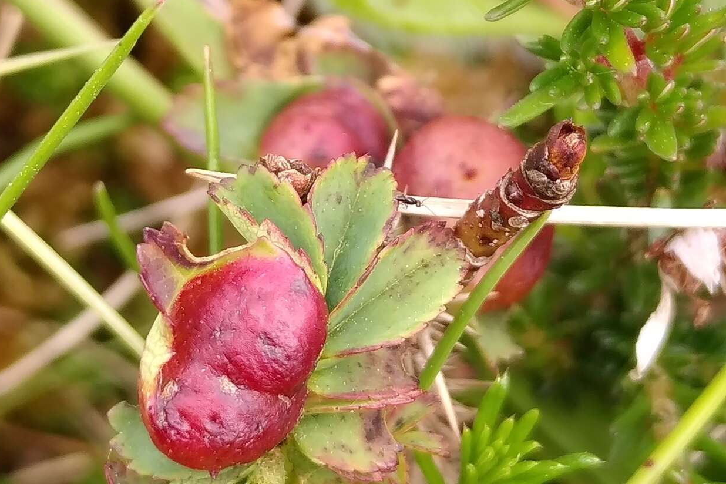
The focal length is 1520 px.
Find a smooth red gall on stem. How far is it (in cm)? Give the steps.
Location: (232, 356)
Edges: (188, 467), (272, 244)
Apparent size = √((272 - 188)² + (467 - 244)²) = 238 px
Real size ≈ 1.1 cm
Depth = focal length · real size / apparent size = 1520 · 1.1 / 238 = 7.0 cm
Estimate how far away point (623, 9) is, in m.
0.074
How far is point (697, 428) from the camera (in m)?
0.081
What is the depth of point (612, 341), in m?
0.091
